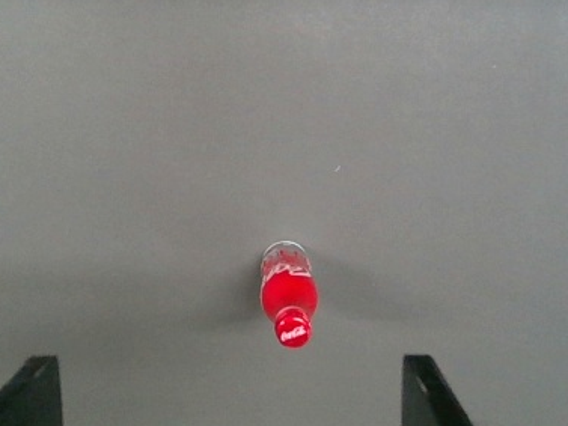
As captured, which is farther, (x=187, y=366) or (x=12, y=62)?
(x=187, y=366)

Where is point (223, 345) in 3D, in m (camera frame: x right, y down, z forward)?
(-0.066, 0.144, 0.664)

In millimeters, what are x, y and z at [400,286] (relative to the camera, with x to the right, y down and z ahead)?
(125, 79, 659)

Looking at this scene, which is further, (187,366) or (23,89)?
(187,366)

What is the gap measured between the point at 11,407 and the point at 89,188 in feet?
1.729

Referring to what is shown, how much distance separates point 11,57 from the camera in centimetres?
58.9

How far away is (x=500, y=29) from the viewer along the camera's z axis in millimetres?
598

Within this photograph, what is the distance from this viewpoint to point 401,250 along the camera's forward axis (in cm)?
65.0

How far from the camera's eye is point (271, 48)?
1.962 ft

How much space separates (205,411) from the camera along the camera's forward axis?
68.6cm

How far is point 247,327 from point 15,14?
0.405m

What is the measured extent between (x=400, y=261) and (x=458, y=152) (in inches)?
5.15

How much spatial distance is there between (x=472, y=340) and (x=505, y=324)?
4.0cm

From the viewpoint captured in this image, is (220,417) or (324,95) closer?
(324,95)

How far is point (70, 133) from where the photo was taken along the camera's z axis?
1.995 ft

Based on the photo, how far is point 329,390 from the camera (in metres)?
0.683

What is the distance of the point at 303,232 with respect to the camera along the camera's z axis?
25.25 inches

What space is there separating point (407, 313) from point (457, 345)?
6.7 cm

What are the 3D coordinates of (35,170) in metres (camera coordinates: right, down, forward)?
(-0.260, -0.044, 0.615)

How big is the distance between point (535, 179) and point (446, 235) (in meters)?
0.108

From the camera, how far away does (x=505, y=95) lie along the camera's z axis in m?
0.614
